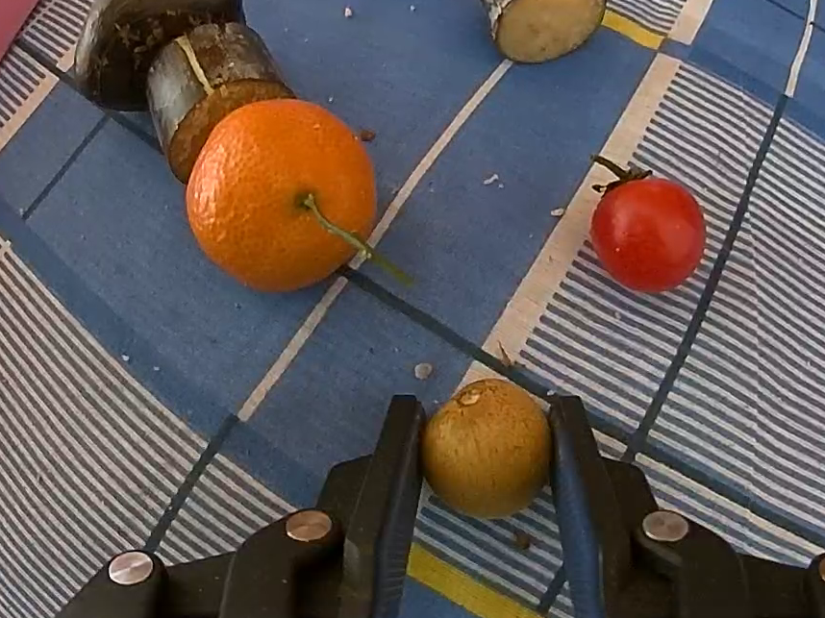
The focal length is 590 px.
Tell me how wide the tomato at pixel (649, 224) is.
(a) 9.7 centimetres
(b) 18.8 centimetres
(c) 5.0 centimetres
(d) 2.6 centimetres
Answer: (d) 2.6 centimetres
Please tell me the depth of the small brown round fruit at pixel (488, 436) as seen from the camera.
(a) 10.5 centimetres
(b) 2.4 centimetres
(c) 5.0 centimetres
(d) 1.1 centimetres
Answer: (a) 10.5 centimetres
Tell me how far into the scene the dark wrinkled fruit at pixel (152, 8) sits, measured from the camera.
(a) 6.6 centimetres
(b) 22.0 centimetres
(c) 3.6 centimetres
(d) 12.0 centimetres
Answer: (d) 12.0 centimetres
